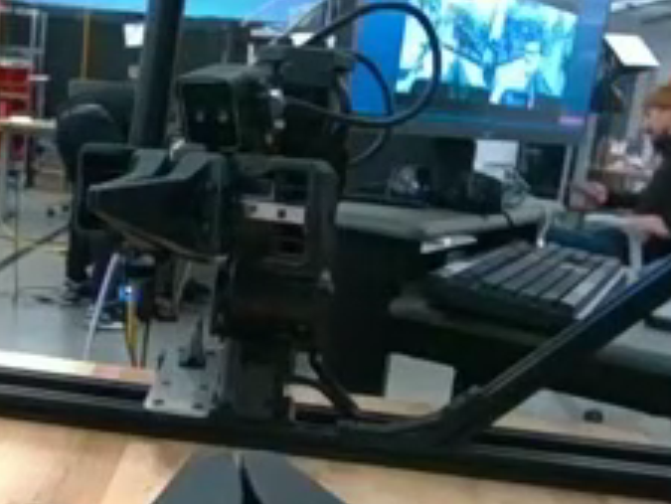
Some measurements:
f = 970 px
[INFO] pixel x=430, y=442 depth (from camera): 74.8 cm
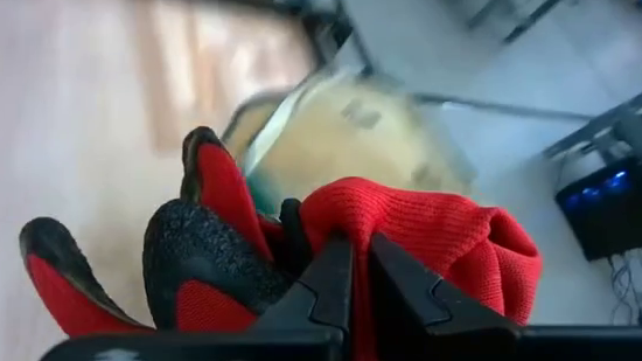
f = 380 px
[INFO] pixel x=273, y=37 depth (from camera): 47.5 cm
